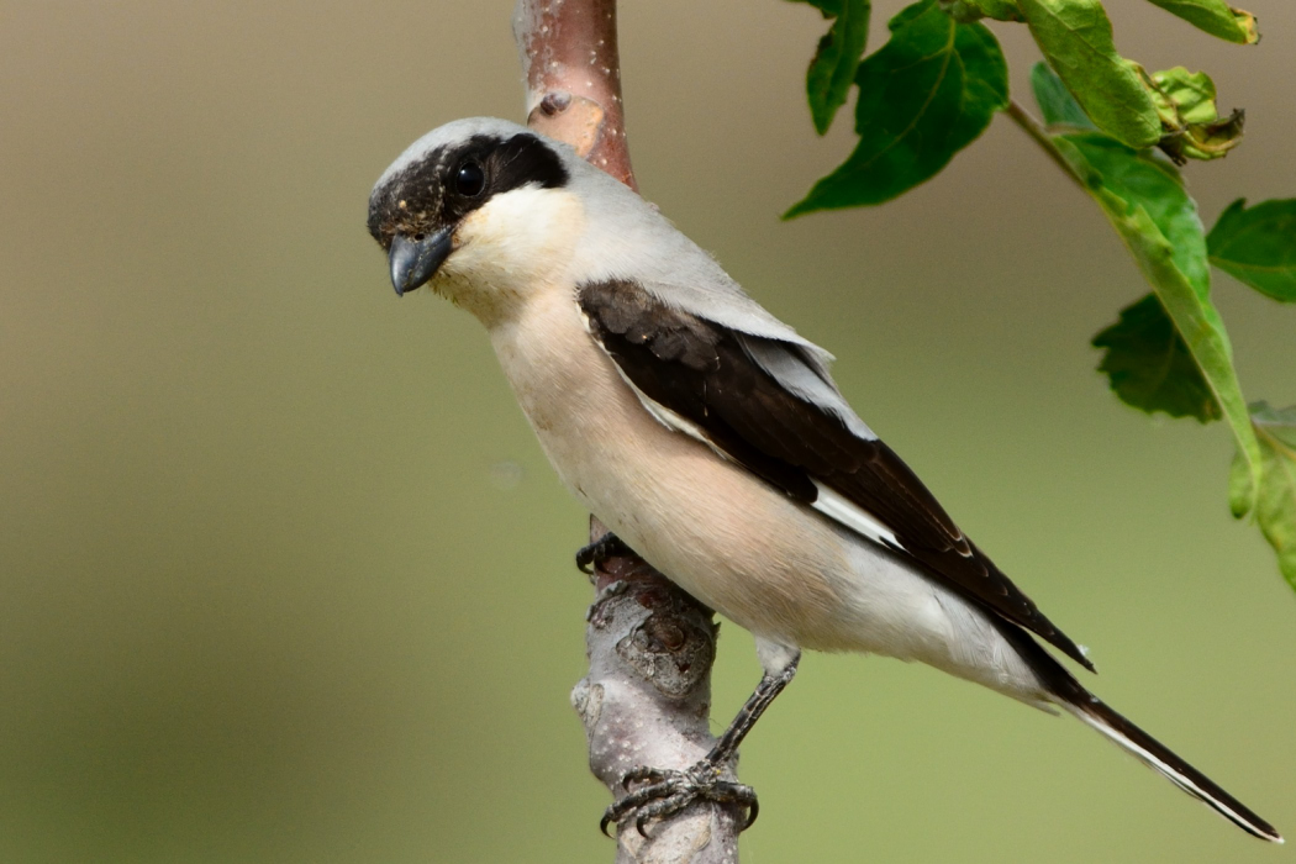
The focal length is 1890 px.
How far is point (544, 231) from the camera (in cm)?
32.7
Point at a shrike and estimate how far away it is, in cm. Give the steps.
Location: (711, 443)
Opposite edges: (407, 152), (1275, 838)
Apparent size = √((1275 − 407)² + (838 − 152)²) = 1106 px
Actual size ≈ 19.1 cm
Distance from the camera = focal length × actual size / apparent size = 1890 × 19.1 / 1106 = 32.6 cm
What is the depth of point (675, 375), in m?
0.318
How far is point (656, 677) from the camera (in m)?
0.302
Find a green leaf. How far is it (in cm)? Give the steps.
Location: (1168, 267)
Opposite edges: (1104, 135), (1259, 488)
Apparent size = √((1259 − 1104)² + (488 − 135)²) = 386 px
Actual size ≈ 5.6 cm
Distance from the camera = focal length × actual size / apparent size = 1890 × 5.6 / 386 = 27.4 cm
